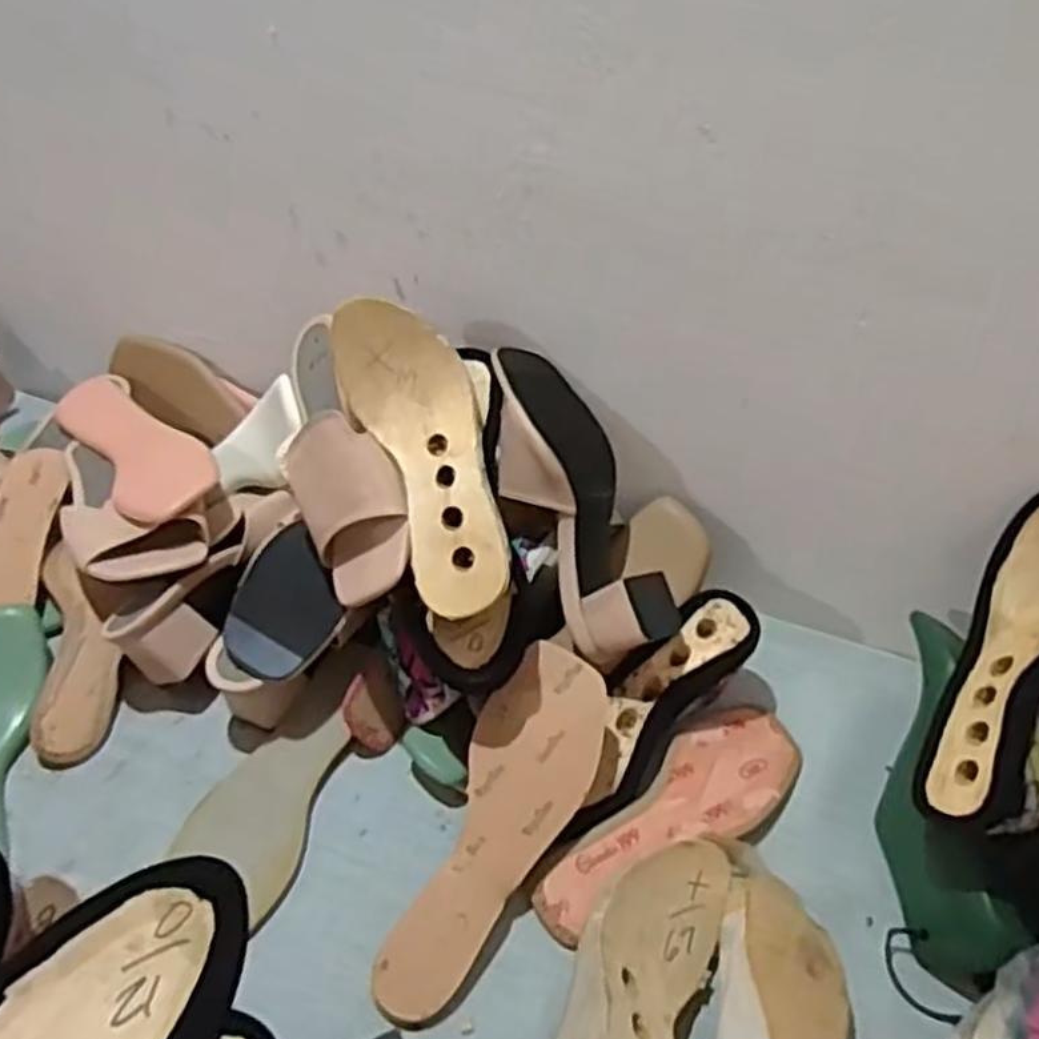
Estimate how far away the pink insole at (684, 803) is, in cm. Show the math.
Opposite edges: (531, 902), (793, 739)
Actual size ≈ 21.7 cm
Size in the image = sqrt((793 - 531)^2 + (902 - 739)^2) = 309 px
Focal length ≈ 930 px
Depth = focal length * actual size / size in the image = 930 * 21.7 / 309 = 65.3 cm
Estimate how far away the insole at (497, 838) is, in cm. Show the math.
Opposite edges: (577, 654), (417, 1028)
Actual size ≈ 26.6 cm
Size in the image = sqrt((577 - 417)^2 + (1028 - 654)^2) = 407 px
Depth = focal length * actual size / size in the image = 930 * 26.6 / 407 = 60.8 cm
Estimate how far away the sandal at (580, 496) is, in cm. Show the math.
Opposite edges: (493, 349), (644, 648)
Actual size ≈ 24.9 cm
Size in the image = sqrt((644 - 493)^2 + (648 - 349)^2) = 335 px
Depth = focal length * actual size / size in the image = 930 * 24.9 / 335 = 69.1 cm
